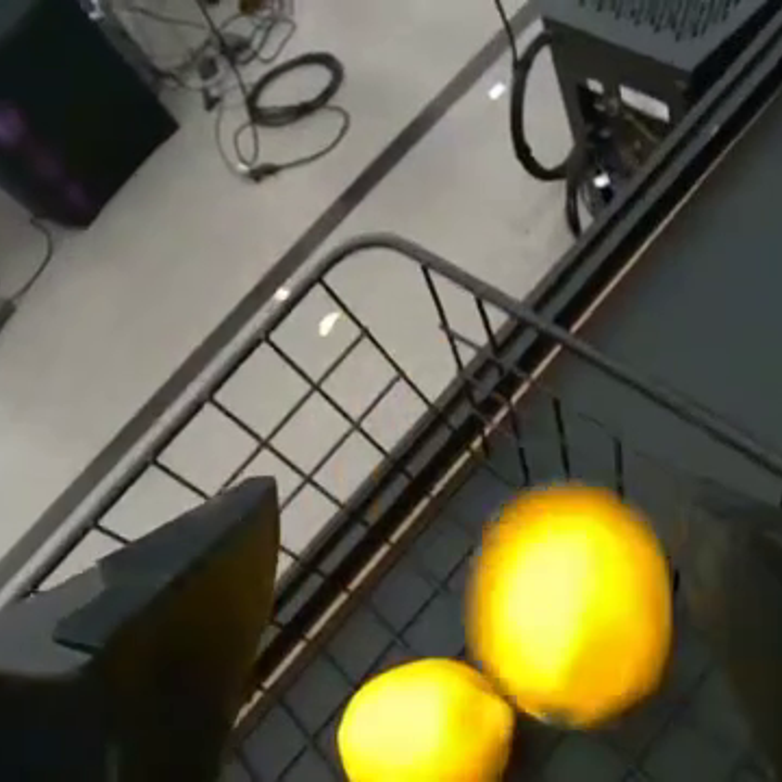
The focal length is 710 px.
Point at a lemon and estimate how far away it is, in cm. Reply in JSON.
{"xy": [424, 730], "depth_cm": 24.1}
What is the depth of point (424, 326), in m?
1.42
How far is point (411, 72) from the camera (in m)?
1.88
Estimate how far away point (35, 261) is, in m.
2.16
